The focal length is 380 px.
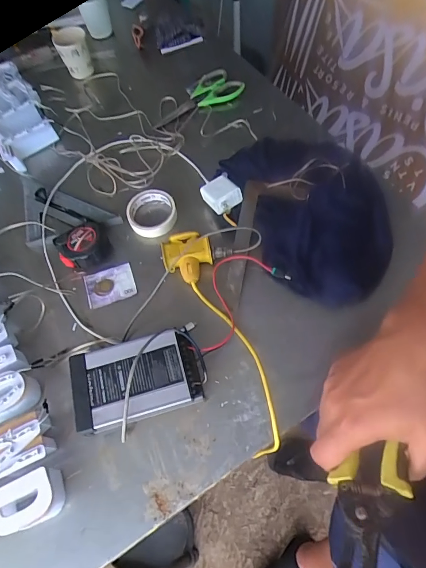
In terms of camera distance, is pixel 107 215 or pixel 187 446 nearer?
pixel 187 446

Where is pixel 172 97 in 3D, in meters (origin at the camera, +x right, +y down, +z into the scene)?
(-0.096, -0.441, 0.891)

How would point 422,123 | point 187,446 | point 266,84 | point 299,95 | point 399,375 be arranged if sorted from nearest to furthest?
point 399,375, point 187,446, point 266,84, point 422,123, point 299,95

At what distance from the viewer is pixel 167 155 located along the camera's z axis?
80.0 centimetres

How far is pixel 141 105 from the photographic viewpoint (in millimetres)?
901

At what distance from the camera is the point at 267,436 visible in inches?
20.98

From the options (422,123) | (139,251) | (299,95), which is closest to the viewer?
(139,251)

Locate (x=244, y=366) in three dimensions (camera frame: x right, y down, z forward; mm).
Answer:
(49, 128, 580)

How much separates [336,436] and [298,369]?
28.6cm

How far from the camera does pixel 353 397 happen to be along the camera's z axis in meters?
0.30

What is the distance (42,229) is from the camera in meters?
0.71

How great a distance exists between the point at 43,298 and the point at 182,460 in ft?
1.17

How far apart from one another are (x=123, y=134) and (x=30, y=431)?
2.027ft

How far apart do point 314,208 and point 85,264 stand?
1.353ft

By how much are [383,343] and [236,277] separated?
0.35m

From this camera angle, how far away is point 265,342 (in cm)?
59.7

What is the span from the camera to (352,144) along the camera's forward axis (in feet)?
4.77

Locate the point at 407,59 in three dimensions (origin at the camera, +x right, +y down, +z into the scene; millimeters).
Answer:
(627, -723, 1210)

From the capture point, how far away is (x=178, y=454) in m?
0.53

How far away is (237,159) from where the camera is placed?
0.75 meters

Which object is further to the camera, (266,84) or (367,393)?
(266,84)

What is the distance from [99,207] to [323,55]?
3.604 feet

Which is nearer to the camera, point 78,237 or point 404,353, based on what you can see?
point 404,353
